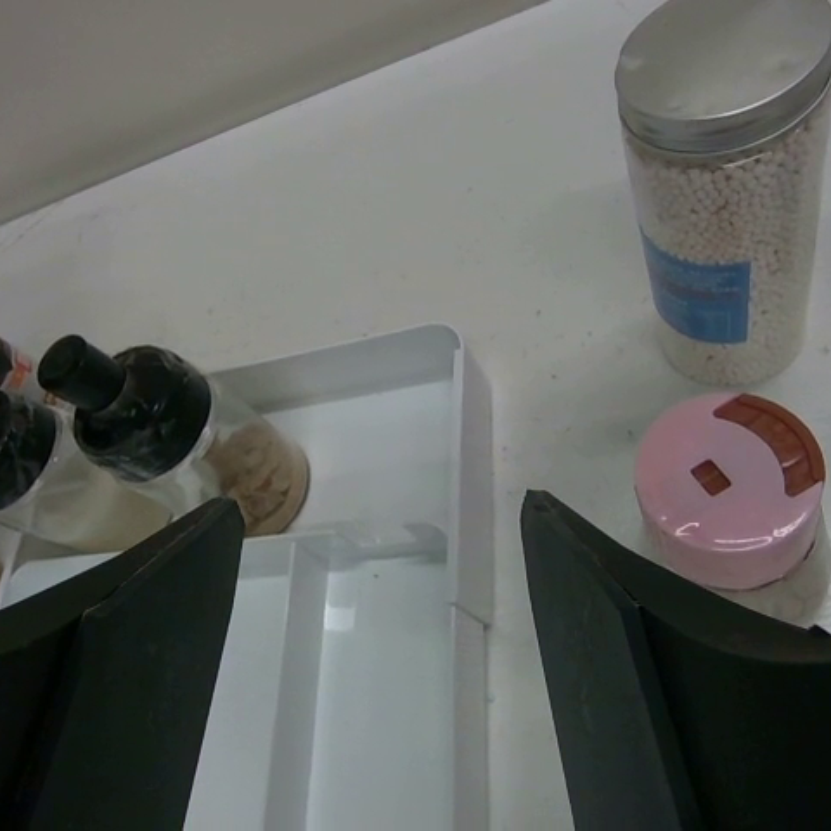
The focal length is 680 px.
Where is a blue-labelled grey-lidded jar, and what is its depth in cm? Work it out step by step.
Location: (727, 208)
Opposite edges: (632, 193), (821, 193)
Apparent size = 821 - 632 = 189 px
Real size ≈ 5.8 cm
Depth = focal length * real size / apparent size = 680 * 5.8 / 189 = 20.9 cm
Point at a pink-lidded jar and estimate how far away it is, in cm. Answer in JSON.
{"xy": [729, 494], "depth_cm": 17.4}
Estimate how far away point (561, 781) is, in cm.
25.5
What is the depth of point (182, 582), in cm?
11.0
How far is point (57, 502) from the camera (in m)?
0.335
